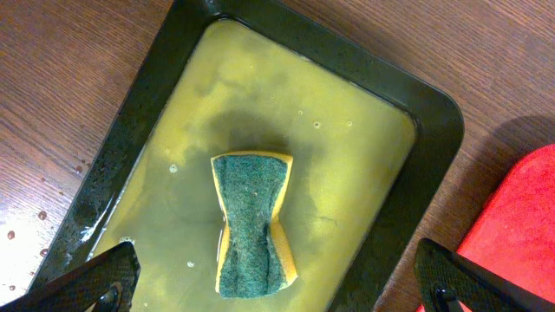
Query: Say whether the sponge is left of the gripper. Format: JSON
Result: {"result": true}
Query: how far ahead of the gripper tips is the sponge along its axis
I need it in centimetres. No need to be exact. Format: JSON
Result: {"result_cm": 6}
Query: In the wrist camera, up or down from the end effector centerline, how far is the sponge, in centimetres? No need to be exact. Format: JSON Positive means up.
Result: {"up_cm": -7}
